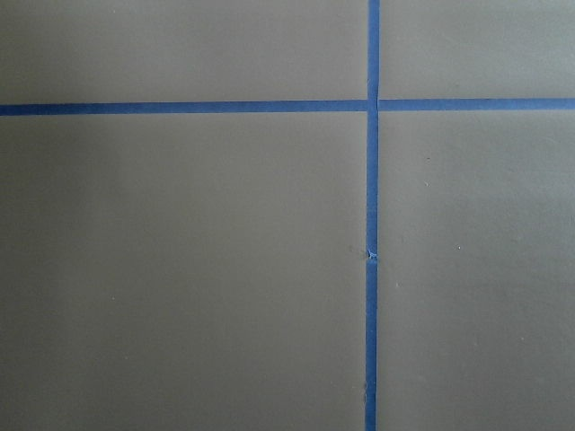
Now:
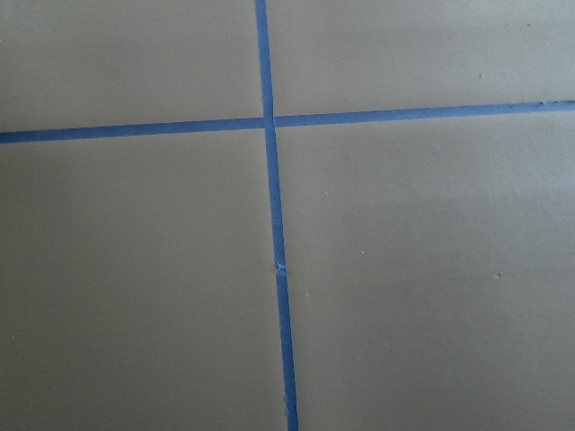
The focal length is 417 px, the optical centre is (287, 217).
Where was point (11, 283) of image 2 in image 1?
[113, 248]
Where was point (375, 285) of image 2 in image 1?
[469, 282]
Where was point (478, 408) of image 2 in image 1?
[566, 419]
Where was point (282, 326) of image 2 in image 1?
[368, 314]
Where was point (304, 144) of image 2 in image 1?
[407, 130]
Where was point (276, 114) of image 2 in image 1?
[381, 97]
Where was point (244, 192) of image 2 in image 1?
[341, 176]
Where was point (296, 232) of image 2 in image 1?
[391, 221]
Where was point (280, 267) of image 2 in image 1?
[372, 255]
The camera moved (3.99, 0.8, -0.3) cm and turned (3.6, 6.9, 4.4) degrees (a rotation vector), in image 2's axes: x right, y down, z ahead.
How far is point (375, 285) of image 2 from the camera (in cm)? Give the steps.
In image 1: (469, 282)
Lens distortion: small
Corrected for the turn = (469, 282) rotated by (-3.6, -6.9, -4.4) degrees = (419, 294)
Disparity in x = 419 - 375 = 44 px
Pixels from centre = 419 - 287 = 132 px
Depth = (focal length × move right - pixels from centre × move ahead) / disparity = (417 × 3.99 - 132 × (-0.3)) / 44 = (1663.83 - (-39.6)) / 44 = 1703.43 / 44 = 38.7 cm
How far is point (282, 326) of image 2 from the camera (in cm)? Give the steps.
In image 1: (368, 314)
Lens distortion: small
Corrected for the turn = (368, 314) rotated by (-3.6, -6.9, -4.4) degrees = (326, 336)
Disparity in x = 326 - 282 = 44 px
Pixels from centre = 326 - 287 = 39 px
Depth = (focal length × move right - pixels from centre × move ahead) / disparity = (417 × 3.99 - 39 × (-0.3)) / 44 = (1663.83 - (-11.7)) / 44 = 1675.53 / 44 = 38.1 cm
